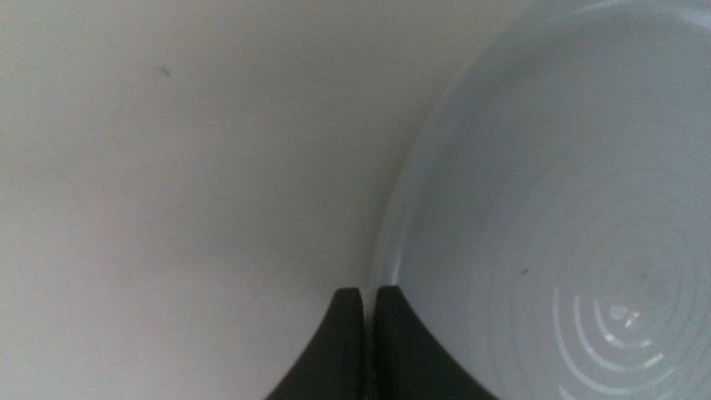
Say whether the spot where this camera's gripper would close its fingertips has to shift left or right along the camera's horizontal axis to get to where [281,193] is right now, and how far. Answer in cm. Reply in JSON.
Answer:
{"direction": "left", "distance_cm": 2.3}

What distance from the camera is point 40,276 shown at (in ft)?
0.385

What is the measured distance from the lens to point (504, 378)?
0.136 meters

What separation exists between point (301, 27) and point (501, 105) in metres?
0.056

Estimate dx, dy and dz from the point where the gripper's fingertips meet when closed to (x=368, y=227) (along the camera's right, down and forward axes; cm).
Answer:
(0.0, -2.4, 1.6)

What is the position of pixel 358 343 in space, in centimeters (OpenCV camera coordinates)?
(0.1, 2.8, 9.9)

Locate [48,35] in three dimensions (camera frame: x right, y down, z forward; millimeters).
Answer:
(-70, -38, 115)

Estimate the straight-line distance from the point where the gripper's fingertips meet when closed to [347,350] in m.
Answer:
0.027

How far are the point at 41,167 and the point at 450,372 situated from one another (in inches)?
3.98

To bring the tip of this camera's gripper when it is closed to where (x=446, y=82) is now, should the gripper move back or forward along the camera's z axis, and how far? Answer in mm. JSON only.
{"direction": "forward", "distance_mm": 24}

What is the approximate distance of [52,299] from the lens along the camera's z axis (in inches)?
4.65

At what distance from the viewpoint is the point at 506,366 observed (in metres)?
0.136

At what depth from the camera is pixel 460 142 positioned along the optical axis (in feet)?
0.421

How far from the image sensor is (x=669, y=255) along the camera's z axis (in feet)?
0.462

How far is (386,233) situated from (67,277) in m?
0.077

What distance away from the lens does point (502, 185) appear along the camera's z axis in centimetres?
13.0

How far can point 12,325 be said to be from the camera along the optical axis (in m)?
0.116

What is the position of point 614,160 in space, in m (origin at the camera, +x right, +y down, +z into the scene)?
(0.070, -0.011, 0.136)

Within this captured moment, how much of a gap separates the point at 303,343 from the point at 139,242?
0.056 meters

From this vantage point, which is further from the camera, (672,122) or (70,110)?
(672,122)

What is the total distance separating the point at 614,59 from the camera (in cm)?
13.3

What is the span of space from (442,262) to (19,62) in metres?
0.110

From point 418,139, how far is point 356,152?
0.017 m
